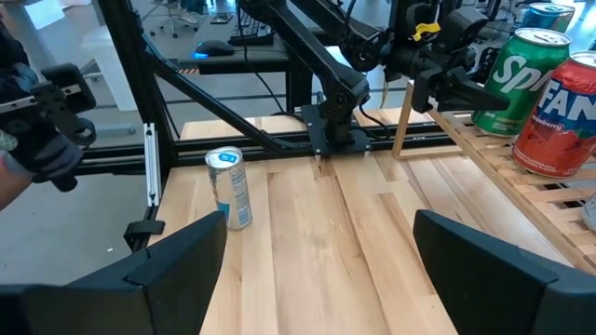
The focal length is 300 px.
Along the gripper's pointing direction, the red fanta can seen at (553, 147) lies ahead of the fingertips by 20.7 cm.
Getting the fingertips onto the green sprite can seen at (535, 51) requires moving 25.5 cm to the right, 6.2 cm up and 26.1 cm forward.
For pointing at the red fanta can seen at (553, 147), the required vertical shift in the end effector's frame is down.
